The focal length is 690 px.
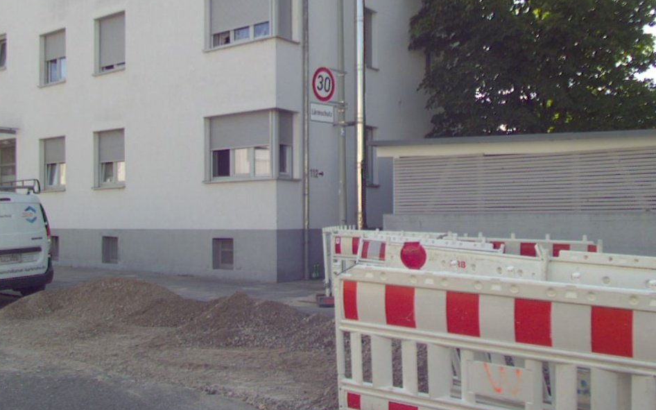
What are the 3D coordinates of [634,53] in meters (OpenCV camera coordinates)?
(7.29, -3.51, 16.92)

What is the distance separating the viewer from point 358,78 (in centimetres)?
1468

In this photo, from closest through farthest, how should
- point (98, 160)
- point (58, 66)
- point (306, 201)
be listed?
point (306, 201) → point (98, 160) → point (58, 66)

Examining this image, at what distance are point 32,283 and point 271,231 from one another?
4.59 meters

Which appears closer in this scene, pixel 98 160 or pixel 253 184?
pixel 253 184

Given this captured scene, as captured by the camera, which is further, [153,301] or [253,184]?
[253,184]

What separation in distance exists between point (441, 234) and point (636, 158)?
2.98m

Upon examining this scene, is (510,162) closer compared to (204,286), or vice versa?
(510,162)

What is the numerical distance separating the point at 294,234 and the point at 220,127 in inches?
108

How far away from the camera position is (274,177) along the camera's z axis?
13.3 metres

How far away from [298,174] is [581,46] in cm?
695

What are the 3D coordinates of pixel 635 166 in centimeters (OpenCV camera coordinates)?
(433, -54, 1003)

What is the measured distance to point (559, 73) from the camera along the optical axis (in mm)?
16436

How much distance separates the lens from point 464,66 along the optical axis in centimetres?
1642

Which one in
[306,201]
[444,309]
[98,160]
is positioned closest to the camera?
[444,309]

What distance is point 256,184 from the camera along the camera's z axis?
1367cm

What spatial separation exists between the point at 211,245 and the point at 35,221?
4252 millimetres

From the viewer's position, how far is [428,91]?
745 inches

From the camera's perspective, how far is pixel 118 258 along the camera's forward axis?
52.7 ft

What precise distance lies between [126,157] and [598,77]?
36.1 feet

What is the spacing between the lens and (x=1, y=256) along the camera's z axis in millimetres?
10236

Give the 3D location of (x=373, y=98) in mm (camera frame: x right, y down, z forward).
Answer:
(1068, -2466, 16513)

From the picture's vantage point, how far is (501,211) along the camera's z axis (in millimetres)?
11105
